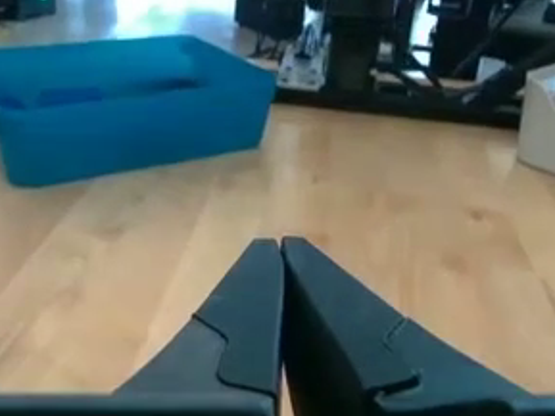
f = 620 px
Find the distance between the spot at pixel 185,4 and the camera. In centimetres, please. Maybe 464.1 cm.
what is distance of the spot at pixel 333,294 to the camera
In centimetres, please. It's roughly 8.3 cm from the lens.
I'm wondering how far the spot at pixel 465,156 is from the spot at pixel 350,89. In centimetres, please. Roughly 15.4 cm.
